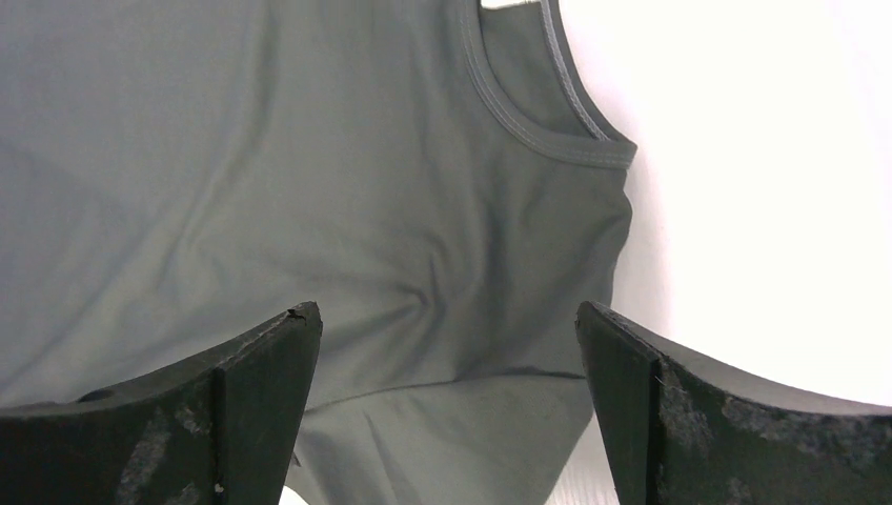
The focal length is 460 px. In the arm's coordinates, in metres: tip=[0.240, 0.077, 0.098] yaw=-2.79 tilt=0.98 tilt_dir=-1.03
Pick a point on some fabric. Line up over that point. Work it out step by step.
Fabric: at (355, 155)
Where the gripper would land: (496, 306)
Offset right in the picture ~ -0.081 m
Offset up in the picture ~ 0.086 m
Picture right, in the arm's axes = (cos(yaw), sin(yaw)) = (cos(-2.79), sin(-2.79)) = (-0.939, -0.344)
Picture up, in the arm's axes = (-sin(yaw), cos(yaw)) = (0.344, -0.939)
Move = offset right * picture right + offset up * picture up = -0.081 * (-0.939, -0.344) + 0.086 * (0.344, -0.939) = (0.106, -0.053) m
Goal = tip + move = (0.240, 0.077) + (0.106, -0.053) = (0.346, 0.024) m
Distance to move = sqrt(0.106**2 + (-0.053)**2) = 0.119 m
Lined up before the move (within 0.02 m)? 0.119 >= 0.02, so no
